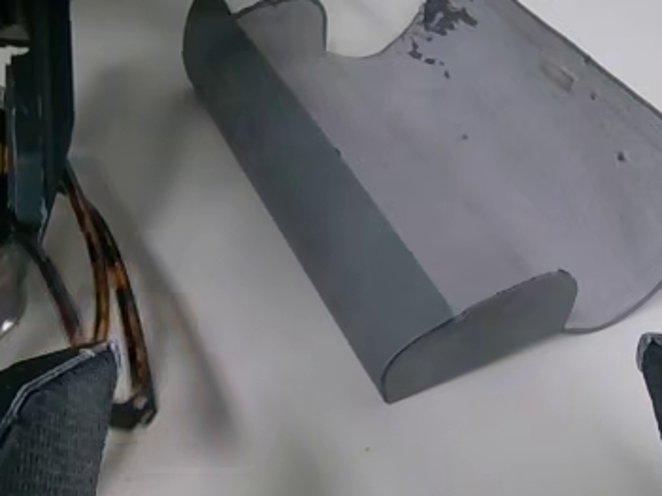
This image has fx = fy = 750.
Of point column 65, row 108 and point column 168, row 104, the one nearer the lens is point column 65, row 108.
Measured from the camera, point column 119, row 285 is 0.199 meters away.
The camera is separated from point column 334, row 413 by 0.184 meters.
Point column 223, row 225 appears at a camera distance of 0.229 meters.
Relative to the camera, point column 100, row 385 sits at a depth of 0.092 meters.
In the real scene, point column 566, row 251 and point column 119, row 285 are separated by 0.136 meters, point to point.
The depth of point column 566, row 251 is 0.236 meters.
